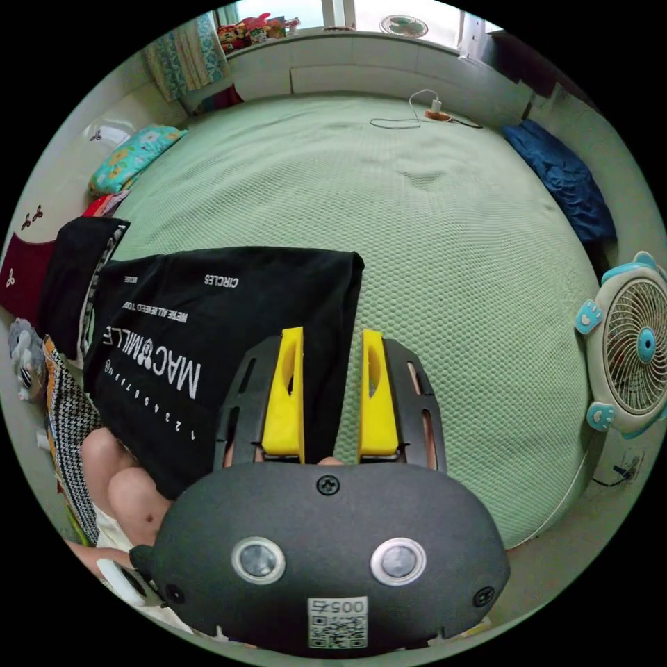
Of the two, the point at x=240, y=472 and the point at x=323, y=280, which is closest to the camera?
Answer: The point at x=240, y=472 is nearer the lens.
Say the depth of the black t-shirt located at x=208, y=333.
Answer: Roughly 20.3 centimeters from the viewpoint.
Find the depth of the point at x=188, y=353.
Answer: That's 19.9 centimeters.
